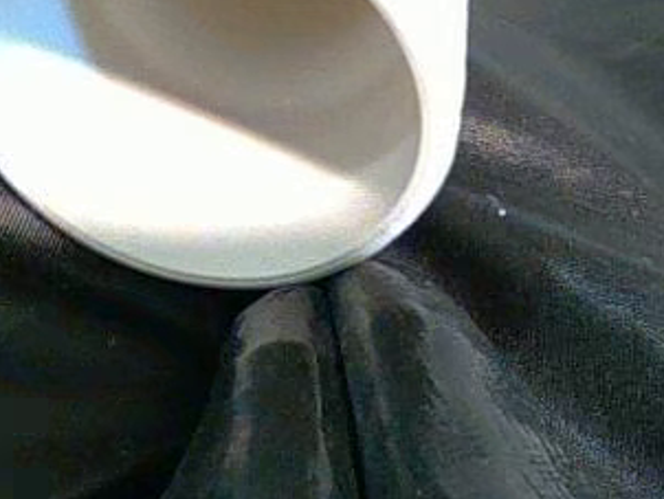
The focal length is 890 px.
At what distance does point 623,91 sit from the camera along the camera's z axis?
142mm

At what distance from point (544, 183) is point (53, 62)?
0.065 meters

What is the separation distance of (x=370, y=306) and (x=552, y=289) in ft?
0.118

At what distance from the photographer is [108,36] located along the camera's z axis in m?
0.104

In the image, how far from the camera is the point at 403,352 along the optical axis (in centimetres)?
7.3

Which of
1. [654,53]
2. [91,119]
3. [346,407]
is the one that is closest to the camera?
[346,407]

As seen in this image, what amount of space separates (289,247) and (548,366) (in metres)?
0.033

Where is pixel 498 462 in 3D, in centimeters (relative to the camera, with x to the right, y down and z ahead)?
(1.1, 1.5, 6.3)

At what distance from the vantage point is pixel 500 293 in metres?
0.108

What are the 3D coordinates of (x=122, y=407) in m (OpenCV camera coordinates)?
(-0.022, 0.017, 0.094)

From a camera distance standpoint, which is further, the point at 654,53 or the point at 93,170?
the point at 654,53

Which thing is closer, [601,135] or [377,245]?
[377,245]

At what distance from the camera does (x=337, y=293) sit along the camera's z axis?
88 mm

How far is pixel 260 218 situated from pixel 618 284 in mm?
45

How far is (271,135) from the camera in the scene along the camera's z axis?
0.108 m

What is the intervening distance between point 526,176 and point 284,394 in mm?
61

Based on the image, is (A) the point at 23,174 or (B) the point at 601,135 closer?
(A) the point at 23,174

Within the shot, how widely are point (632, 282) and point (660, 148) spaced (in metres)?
0.031

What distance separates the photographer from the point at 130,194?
10.0cm

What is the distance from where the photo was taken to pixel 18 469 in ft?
0.285

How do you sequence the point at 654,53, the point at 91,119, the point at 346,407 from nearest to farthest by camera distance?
1. the point at 346,407
2. the point at 91,119
3. the point at 654,53

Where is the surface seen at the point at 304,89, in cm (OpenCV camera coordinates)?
(-0.3, -1.9, 10.8)

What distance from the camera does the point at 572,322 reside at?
0.107 meters
